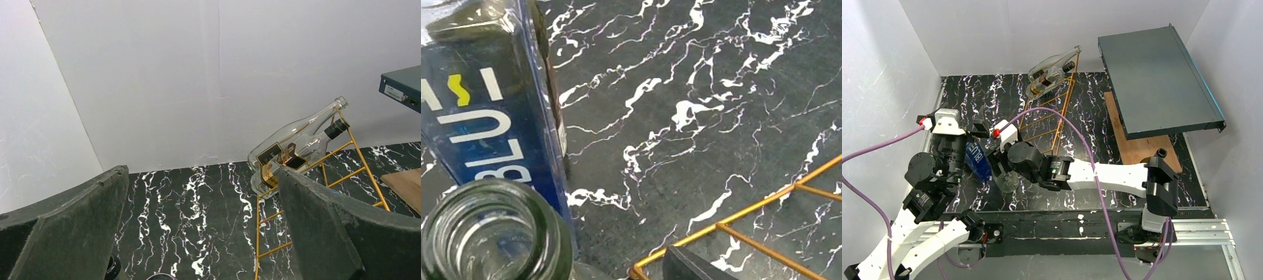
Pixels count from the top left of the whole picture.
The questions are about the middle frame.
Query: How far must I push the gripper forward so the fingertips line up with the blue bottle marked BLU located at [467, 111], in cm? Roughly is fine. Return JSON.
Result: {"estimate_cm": 6}
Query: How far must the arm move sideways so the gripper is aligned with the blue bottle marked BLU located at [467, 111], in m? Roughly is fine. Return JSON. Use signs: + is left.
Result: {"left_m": 0.03}
